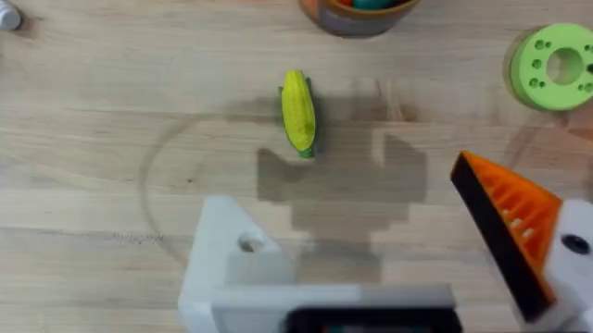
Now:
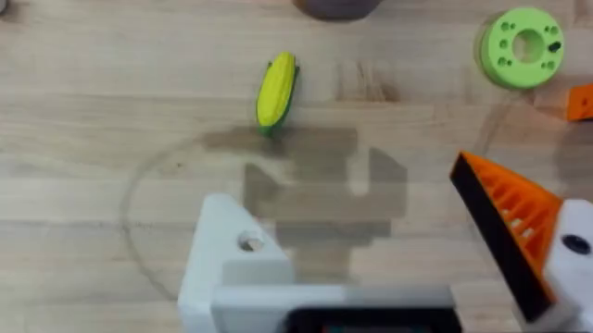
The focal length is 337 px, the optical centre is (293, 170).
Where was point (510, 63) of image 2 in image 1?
[542, 84]
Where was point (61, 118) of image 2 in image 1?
[78, 130]
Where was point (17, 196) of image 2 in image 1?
[36, 206]
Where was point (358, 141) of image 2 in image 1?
[373, 161]
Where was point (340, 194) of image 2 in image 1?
[352, 216]
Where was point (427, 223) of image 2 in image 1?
[442, 250]
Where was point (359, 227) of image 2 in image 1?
[370, 250]
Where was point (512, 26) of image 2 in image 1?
[548, 44]
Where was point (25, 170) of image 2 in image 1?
[44, 181]
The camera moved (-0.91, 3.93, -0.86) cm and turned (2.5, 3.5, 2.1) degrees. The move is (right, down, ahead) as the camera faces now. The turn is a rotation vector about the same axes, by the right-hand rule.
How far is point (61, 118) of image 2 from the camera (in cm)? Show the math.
Same point in image 1: (78, 130)
Lens distortion: small
With the camera's turn undone = (78, 130) rotated by (-2.5, -3.5, -2.1) degrees = (48, 152)
Parallax in y = 152 - 118 = 34 px
Pixels from centre = 152 - 170 = -18 px
Depth = (focal length · move down - pixels from centre · move ahead) / parallax = (337 · 3.93 - (-18) · (-0.86)) / 34 = (1324.41 - 15.48) / 34 = 1308.93 / 34 = 38.5 cm
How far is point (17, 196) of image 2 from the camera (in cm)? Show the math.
Same point in image 1: (36, 206)
Lens distortion: small
With the camera's turn undone = (36, 206) rotated by (-2.5, -3.5, -2.1) degrees = (2, 234)
Parallax in y = 234 - 196 = 38 px
Pixels from centre = 234 - 170 = 64 px
Depth = (focal length · move down - pixels from centre · move ahead) / parallax = (337 · 3.93 - 64 · (-0.86)) / 38 = (1324.41 - (-55.04)) / 38 = 1379.45 / 38 = 36.3 cm
